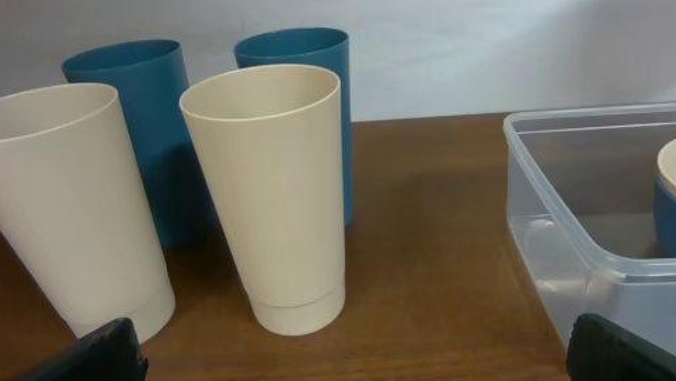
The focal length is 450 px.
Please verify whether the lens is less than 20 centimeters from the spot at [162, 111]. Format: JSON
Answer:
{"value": false}
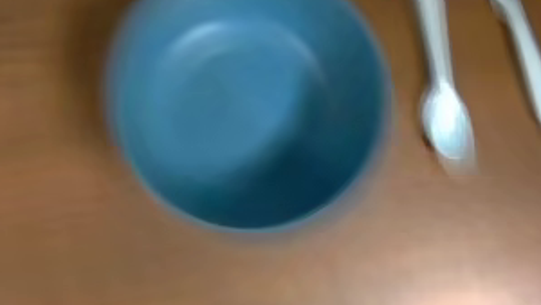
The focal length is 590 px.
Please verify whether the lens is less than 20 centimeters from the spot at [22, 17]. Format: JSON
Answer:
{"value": false}
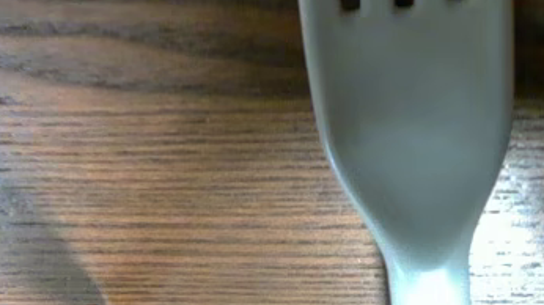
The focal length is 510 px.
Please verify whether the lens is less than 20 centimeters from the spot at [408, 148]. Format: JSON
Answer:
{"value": true}
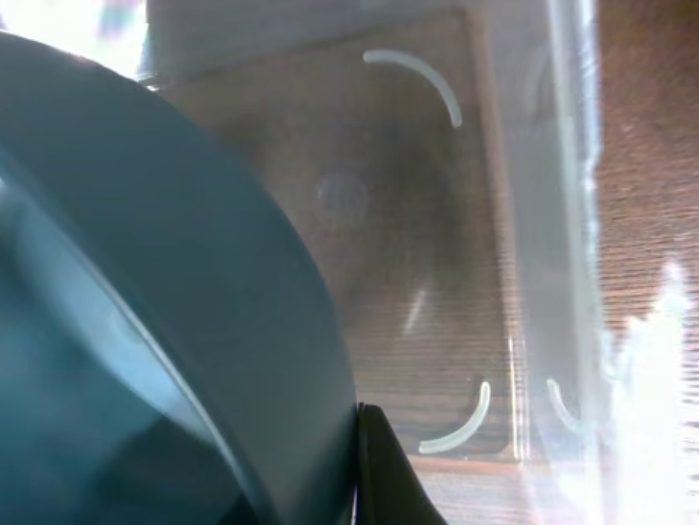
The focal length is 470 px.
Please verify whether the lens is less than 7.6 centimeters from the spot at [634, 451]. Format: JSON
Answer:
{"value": false}
